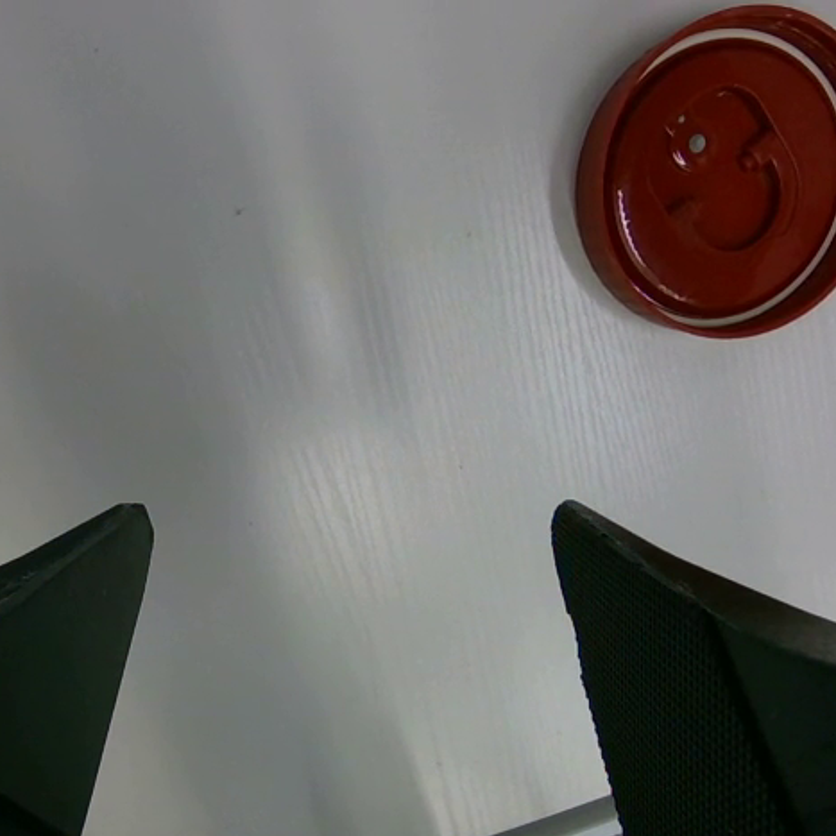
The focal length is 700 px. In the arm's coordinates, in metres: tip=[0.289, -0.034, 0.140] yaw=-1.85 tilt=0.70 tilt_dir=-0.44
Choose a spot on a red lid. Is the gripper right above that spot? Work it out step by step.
Red lid: at (734, 162)
Going straight down, the gripper lands at: (307, 424)
Gap right in the image ~ 0.167 m
Gap up in the image ~ 0.098 m
Image right, in the arm's axes = (cos(yaw), sin(yaw)) = (cos(-1.85), sin(-1.85)) = (-0.276, -0.961)
Image up, in the arm's axes = (-sin(yaw), cos(yaw)) = (0.961, -0.276)
Move = gap right * image right + gap up * image up = 0.167 * (-0.276, -0.961) + 0.098 * (0.961, -0.276) = (0.048, -0.188) m
Target = tip + move = (0.289, -0.034) + (0.048, -0.188) = (0.337, -0.222) m
Distance to move = sqrt(0.048**2 + (-0.188)**2) = 0.194 m
Lined up (within 0.02 m)? 0.194 >= 0.02, so no
